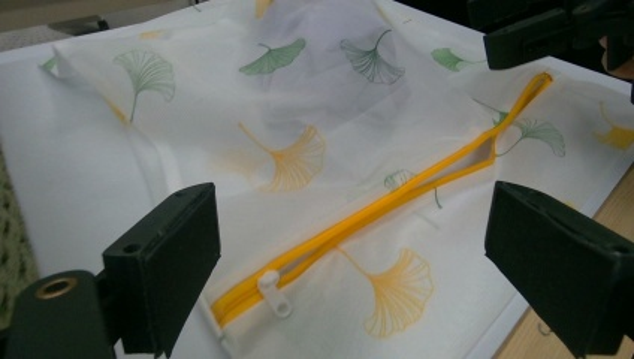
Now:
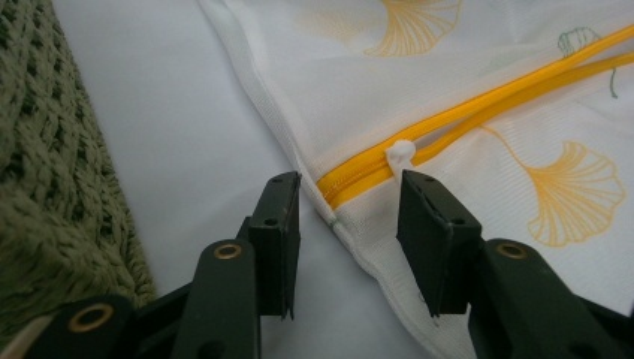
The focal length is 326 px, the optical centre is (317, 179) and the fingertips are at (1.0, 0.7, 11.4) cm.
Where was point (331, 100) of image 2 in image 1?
[225, 238]
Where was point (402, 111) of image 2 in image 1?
[277, 242]
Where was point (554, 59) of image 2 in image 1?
[384, 193]
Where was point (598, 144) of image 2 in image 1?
[422, 249]
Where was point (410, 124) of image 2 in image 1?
[278, 256]
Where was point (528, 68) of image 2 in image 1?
[367, 201]
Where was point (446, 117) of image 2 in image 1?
[303, 248]
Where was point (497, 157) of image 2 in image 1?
[345, 271]
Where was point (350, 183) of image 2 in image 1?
[233, 307]
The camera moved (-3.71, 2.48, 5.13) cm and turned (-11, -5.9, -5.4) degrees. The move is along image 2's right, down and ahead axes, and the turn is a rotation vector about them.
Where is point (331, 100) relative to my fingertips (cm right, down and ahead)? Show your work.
Same point in image 1: (225, 238)
Lens distortion: small
Without the rotation = (225, 238) rotated by (11, 5.9, 5.4) degrees = (259, 167)
Disparity in x = 259 - 331 = -72 px
Pixels from centre = 259 - 317 = -58 px
Depth = (focal length * move right - pixels from centre * move ahead) / disparity = (326 * (-3.71) - (-58) * 5.13) / (-72) = (-1209.46 - (-297.54)) / (-72) = -911.92 / (-72) = 12.7 cm
Right of the camera = (x - centre x) * depth / focal length = (331 - 317) * 12.7 / 326 = 0.5 cm
Down from the camera = (y - centre y) * depth / focal length = (100 - 179) * 12.7 / 326 = -3.1 cm
From the fingertips = (right, down, depth) - fingertips = (0.5, -3.1, 12.7) - (1.0, 0.7, 11.4) = (-0.5, -3.8, 1.3) cm
Is that point where the fingertips would close? no
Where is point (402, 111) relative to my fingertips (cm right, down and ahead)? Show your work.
Same point in image 1: (277, 242)
Lens distortion: small
Without the rotation = (277, 242) rotated by (11, 5.9, 5.4) degrees = (309, 176)
Disparity in x = 309 - 402 = -93 px
Pixels from centre = 309 - 317 = -8 px
Depth = (focal length * move right - pixels from centre * move ahead) / disparity = (326 * (-3.71) - (-8) * 5.13) / (-93) = (-1209.46 - (-41.04)) / (-93) = -1168.42 / (-93) = 12.6 cm
Right of the camera = (x - centre x) * depth / focal length = (402 - 317) * 12.6 / 326 = 3.3 cm
Down from the camera = (y - centre y) * depth / focal length = (111 - 179) * 12.6 / 326 = -2.6 cm
From the fingertips = (right, down, depth) - fingertips = (3.3, -2.6, 12.6) - (1.0, 0.7, 11.4) = (2.3, -3.3, 1.2) cm
Is that point where the fingertips would close? no
